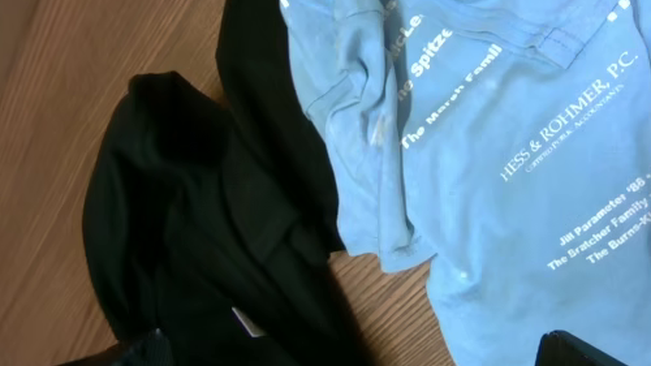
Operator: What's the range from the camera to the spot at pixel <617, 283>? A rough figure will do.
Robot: Roughly 0.23 metres.
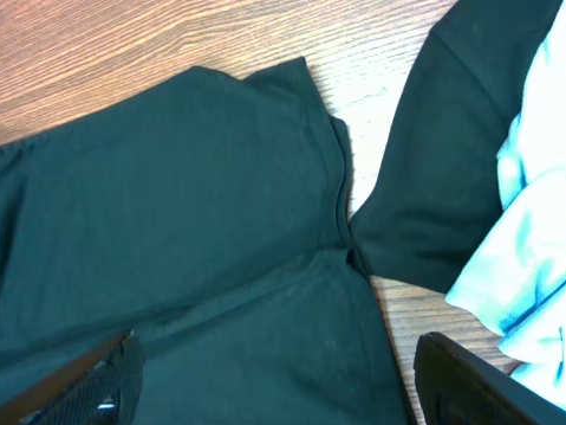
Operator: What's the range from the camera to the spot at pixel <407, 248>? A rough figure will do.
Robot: Roughly 0.27 metres.
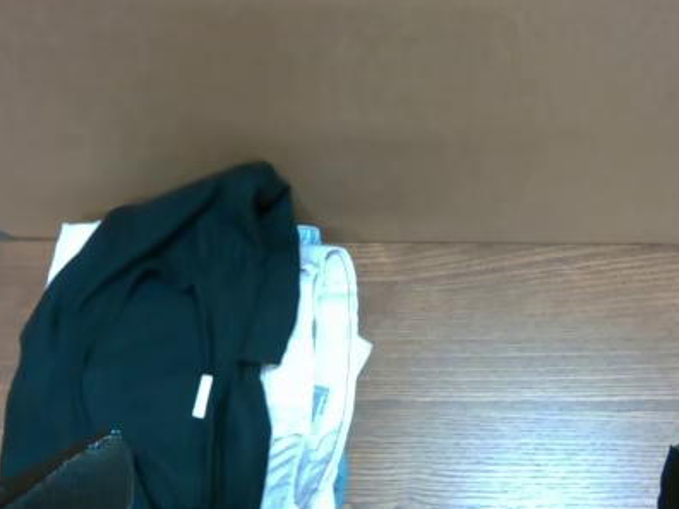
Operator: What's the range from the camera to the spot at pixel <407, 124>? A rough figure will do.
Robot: Roughly 0.39 metres.
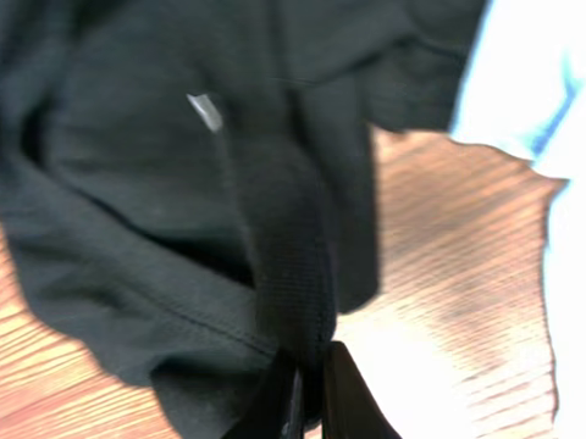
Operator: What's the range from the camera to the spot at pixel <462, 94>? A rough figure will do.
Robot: Roughly 0.19 metres.
